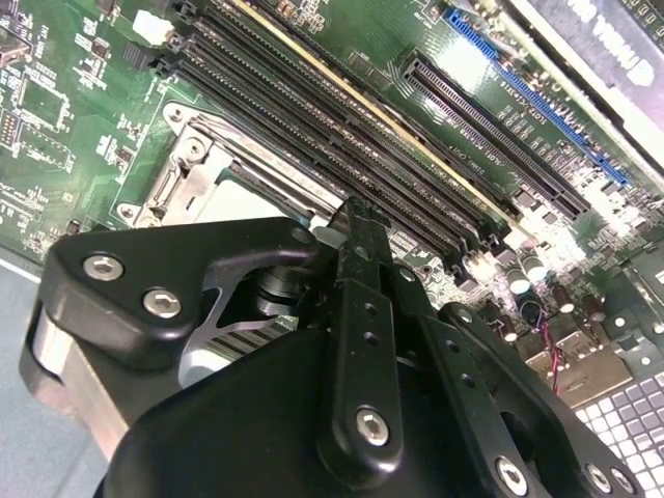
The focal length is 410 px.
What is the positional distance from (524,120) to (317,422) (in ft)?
0.43

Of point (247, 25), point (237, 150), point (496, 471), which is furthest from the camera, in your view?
point (237, 150)

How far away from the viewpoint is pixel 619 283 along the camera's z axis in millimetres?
185

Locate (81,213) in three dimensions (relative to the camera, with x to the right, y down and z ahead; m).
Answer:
(-0.115, -0.016, 0.189)

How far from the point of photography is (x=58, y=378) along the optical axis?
75 millimetres

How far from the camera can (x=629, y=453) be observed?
159mm

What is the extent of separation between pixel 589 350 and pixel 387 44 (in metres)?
0.16

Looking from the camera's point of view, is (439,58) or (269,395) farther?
(439,58)

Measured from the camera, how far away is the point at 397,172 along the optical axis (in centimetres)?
16.4

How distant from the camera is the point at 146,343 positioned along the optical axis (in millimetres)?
65

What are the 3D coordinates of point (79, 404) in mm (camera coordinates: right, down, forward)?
(-43, 27, 70)

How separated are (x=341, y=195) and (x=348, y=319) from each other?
0.10 metres

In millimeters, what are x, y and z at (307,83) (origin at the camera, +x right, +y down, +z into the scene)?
(-8, -57, 144)

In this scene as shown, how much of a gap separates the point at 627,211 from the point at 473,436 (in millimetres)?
145

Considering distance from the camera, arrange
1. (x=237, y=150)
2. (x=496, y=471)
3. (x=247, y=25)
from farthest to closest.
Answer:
(x=237, y=150), (x=247, y=25), (x=496, y=471)

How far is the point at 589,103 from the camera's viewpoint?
0.251 ft

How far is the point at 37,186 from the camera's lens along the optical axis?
0.18 m

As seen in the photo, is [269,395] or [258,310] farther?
[258,310]

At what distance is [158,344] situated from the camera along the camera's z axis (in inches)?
2.59

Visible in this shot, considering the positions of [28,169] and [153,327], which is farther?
[28,169]

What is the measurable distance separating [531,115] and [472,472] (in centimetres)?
12.8

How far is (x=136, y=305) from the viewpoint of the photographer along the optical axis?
6.7 cm
